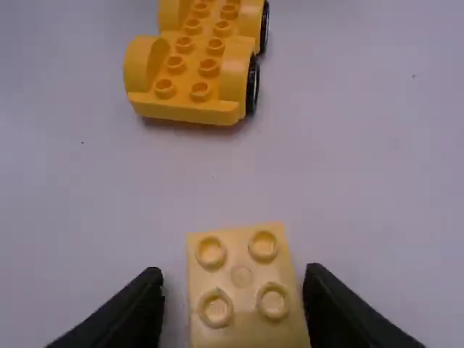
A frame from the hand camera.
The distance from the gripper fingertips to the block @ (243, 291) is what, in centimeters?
0.9 cm
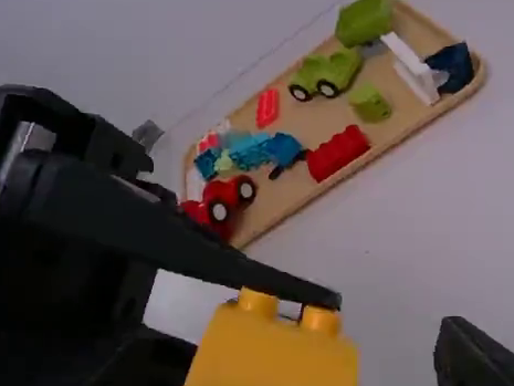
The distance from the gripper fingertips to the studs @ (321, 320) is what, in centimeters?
0.8 cm
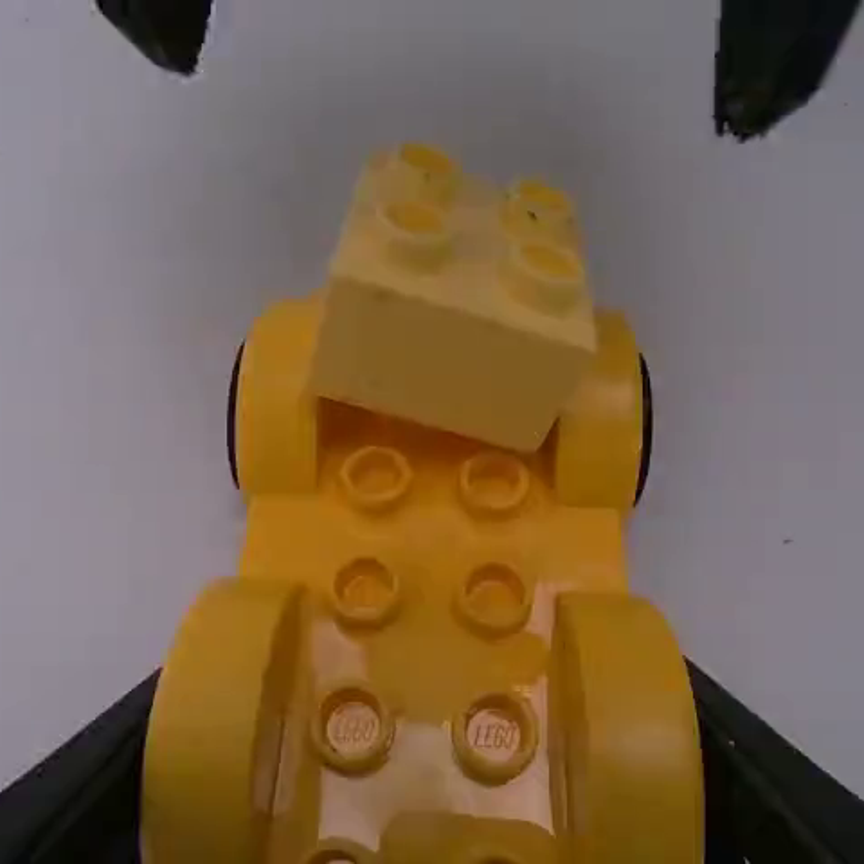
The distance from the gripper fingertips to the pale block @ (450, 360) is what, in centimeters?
4.5 cm
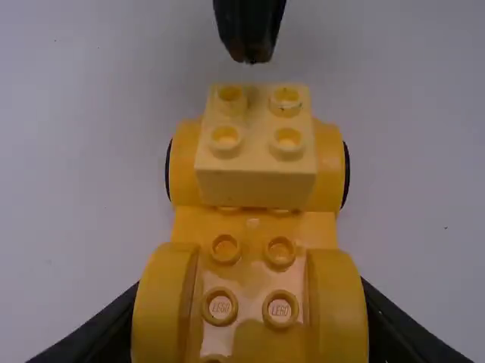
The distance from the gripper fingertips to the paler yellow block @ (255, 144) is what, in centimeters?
4.7 cm
